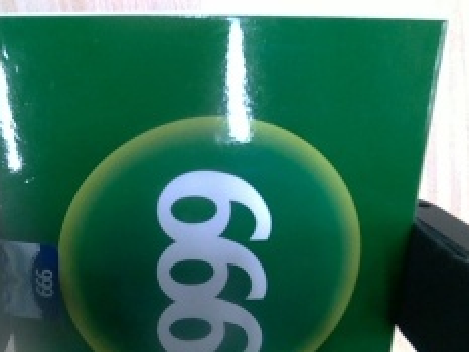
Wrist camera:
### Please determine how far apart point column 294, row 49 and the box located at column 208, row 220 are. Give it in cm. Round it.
Around 3 centimeters, point to point.

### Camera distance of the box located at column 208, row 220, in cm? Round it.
8 centimeters from the camera.

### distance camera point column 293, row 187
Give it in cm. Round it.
Roughly 8 centimeters.

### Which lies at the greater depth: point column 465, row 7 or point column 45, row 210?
Point column 465, row 7 is farther.

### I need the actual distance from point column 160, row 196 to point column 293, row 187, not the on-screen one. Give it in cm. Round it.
That's roughly 2 centimeters.

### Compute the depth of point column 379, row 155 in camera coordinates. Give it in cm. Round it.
8 centimeters.

